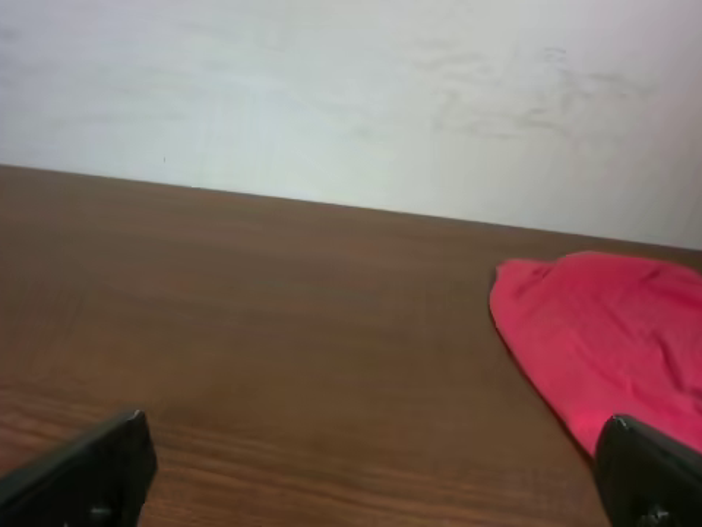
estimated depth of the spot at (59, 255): 19.0 inches.
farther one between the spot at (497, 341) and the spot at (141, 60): The spot at (141, 60).
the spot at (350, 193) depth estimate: 25.0 inches.
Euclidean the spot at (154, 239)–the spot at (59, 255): 3.5 inches.
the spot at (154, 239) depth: 20.6 inches.
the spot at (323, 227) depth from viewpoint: 22.5 inches.
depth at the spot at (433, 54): 21.2 inches.
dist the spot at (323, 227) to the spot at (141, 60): 12.1 inches.
